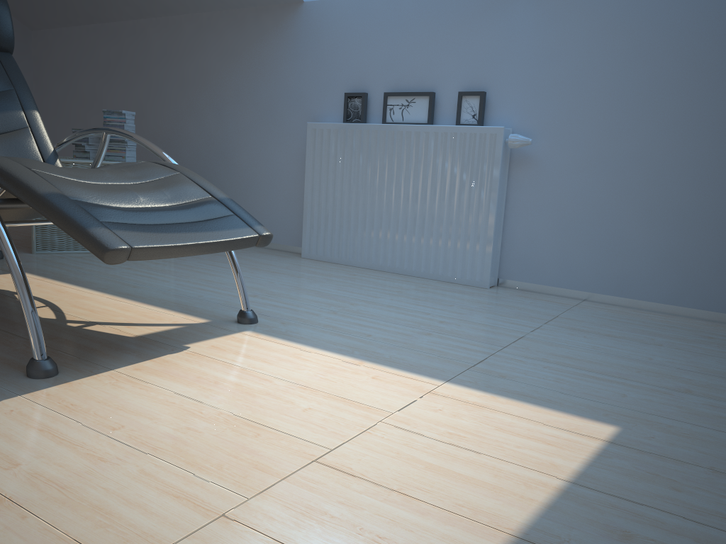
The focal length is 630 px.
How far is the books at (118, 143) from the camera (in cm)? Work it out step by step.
Edge pixels: (119, 110), (120, 162)
Physical size ≈ 30.4 cm
Size in pixels = √((120 - 119)² + (162 - 110)²) = 52 px
Depth = focal length · physical size / size in pixels = 630 · 30.4 / 52 = 368.3 cm
